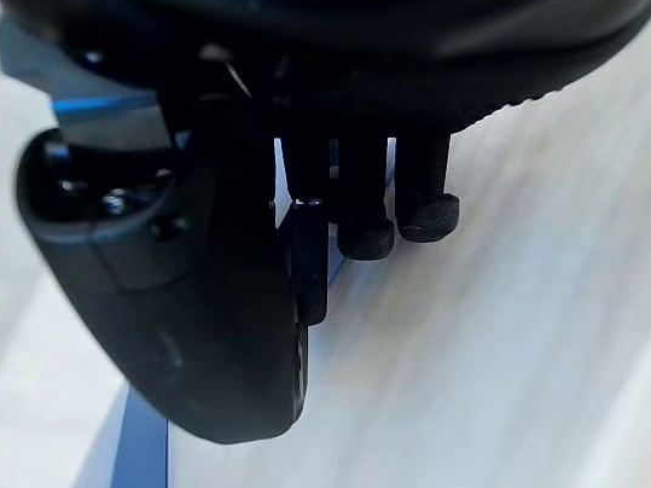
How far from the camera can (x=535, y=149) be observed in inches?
4.14

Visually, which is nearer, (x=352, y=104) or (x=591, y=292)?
(x=352, y=104)

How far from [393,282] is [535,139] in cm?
6.2

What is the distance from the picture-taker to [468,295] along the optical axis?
108 mm

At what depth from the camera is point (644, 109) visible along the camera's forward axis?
89 millimetres

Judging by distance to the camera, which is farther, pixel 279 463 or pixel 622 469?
pixel 279 463

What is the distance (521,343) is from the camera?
0.313ft

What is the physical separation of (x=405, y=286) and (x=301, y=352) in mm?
45

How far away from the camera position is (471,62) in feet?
0.17

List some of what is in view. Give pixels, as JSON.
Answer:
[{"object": "folder", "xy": [134, 487]}]

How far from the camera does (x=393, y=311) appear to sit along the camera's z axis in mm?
123

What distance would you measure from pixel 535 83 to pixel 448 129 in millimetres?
27

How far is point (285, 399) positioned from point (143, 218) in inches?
1.98

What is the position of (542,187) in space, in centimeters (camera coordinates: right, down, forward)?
(6.2, -1.6, 10.1)

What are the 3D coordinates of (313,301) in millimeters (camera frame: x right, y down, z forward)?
(-4, 17, 112)

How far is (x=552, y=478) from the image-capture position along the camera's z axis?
0.275 feet

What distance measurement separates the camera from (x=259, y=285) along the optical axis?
2.67 inches
